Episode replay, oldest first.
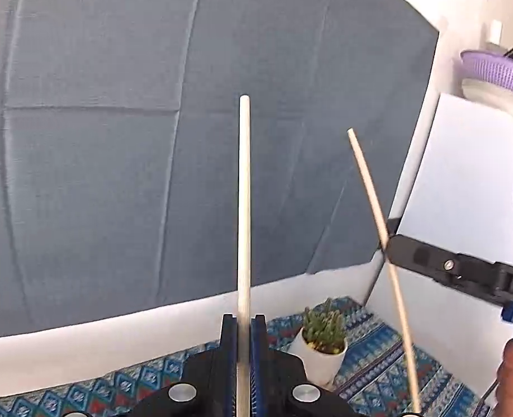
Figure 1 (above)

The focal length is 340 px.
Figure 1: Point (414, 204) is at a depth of 844 mm.
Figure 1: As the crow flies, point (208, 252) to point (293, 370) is 452 mm.
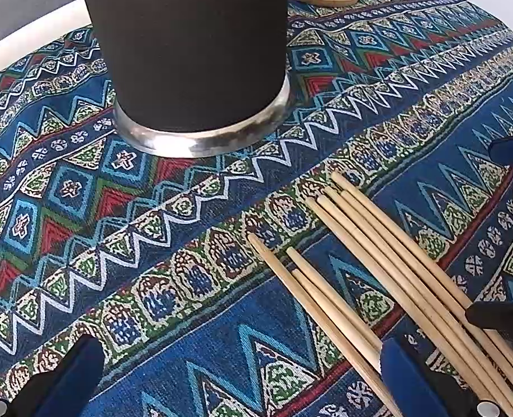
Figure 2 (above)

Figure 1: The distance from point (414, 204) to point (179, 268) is 640 mm.
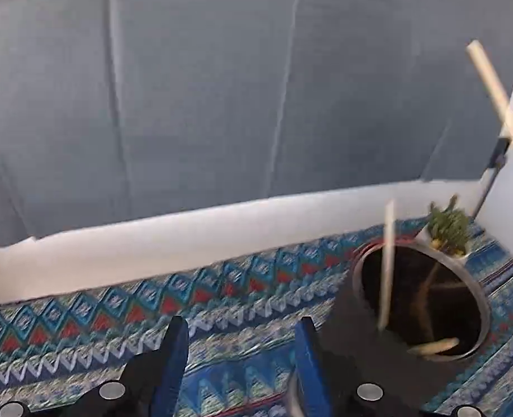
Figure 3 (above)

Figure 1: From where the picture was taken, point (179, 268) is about 507 mm away.
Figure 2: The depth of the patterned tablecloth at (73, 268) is 146 mm.
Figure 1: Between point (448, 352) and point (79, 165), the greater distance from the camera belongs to point (448, 352).
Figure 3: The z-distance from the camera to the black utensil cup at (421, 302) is 240 mm.
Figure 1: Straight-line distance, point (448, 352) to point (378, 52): 743 mm.
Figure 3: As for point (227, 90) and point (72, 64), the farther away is point (227, 90).
